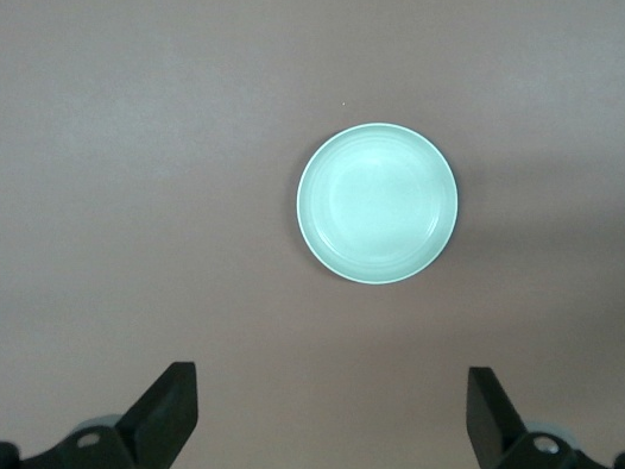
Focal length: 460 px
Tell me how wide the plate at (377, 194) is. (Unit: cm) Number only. 18.0
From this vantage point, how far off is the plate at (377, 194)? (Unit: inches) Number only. 21.1
